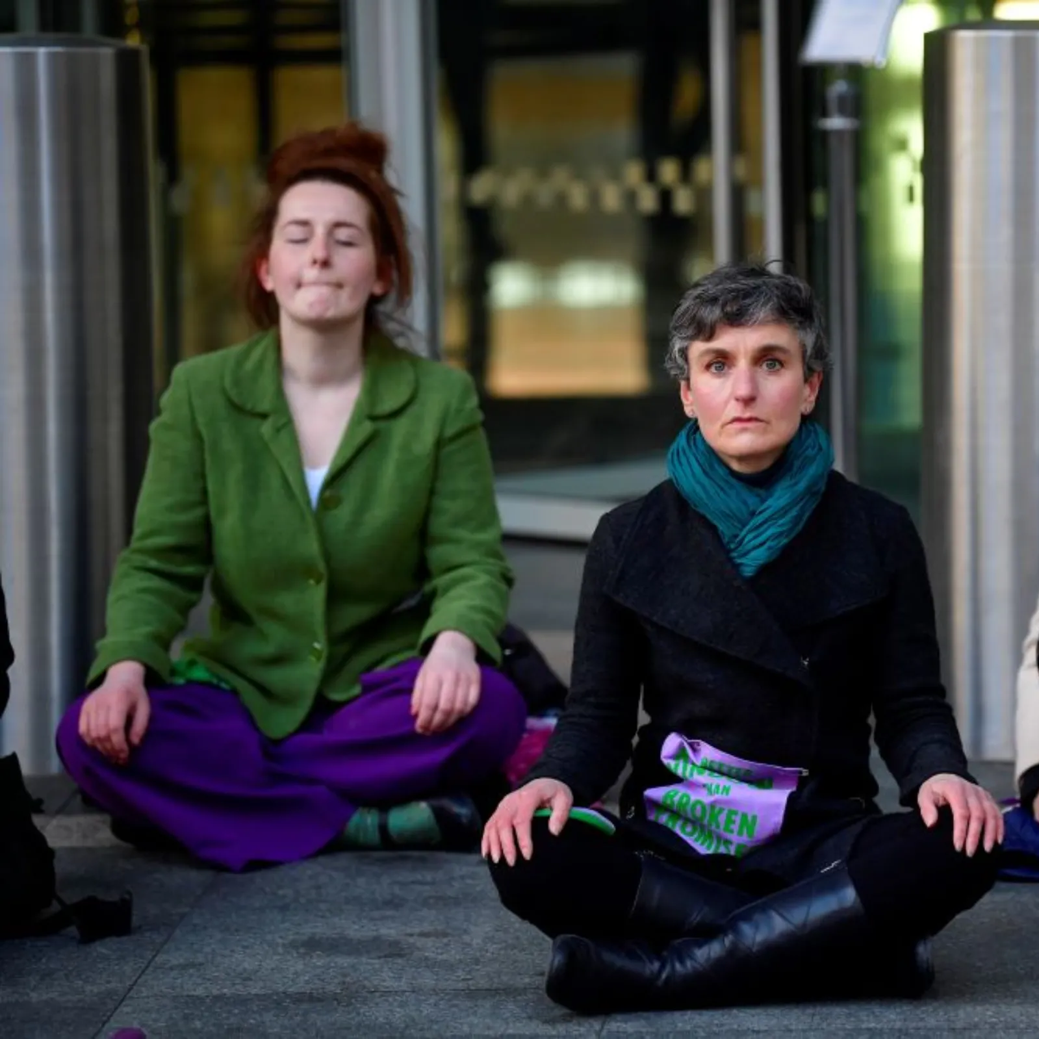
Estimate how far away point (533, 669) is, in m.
5.422
